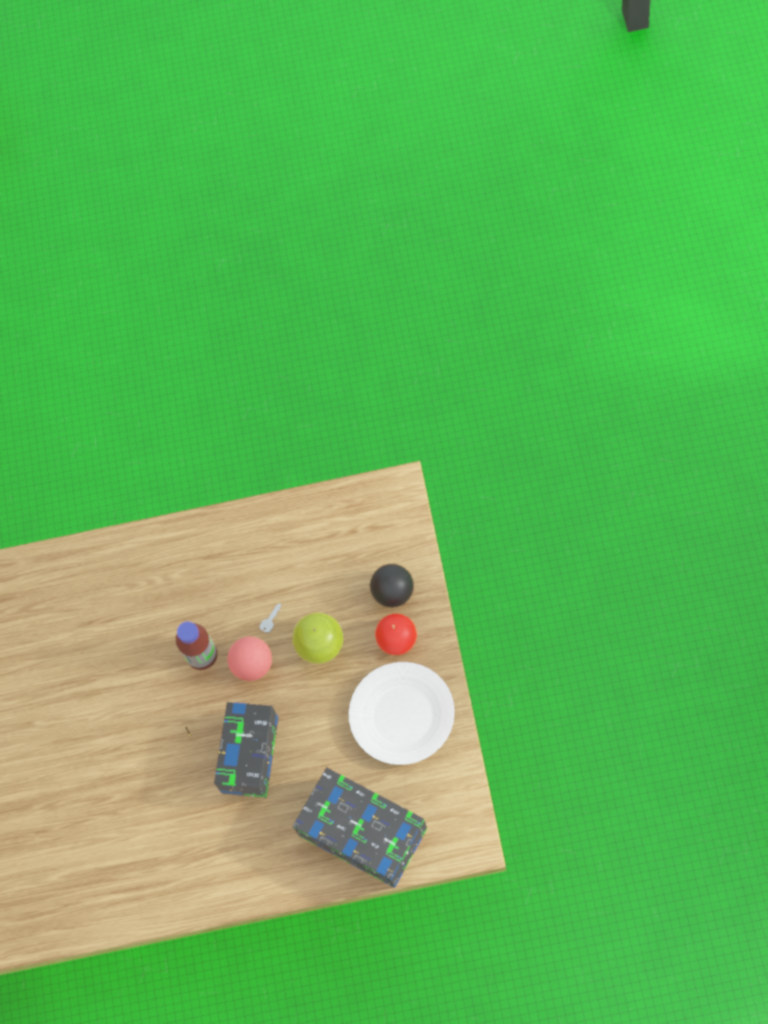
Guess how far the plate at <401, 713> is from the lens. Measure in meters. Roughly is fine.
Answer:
2.8 m
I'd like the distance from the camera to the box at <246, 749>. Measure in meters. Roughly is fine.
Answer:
2.7 m
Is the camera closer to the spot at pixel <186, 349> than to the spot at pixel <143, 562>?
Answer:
no
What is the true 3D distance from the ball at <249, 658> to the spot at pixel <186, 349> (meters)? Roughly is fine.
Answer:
1.2 m
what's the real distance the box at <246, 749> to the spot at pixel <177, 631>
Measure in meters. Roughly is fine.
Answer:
0.2 m
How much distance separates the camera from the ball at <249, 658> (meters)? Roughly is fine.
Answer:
2.8 m
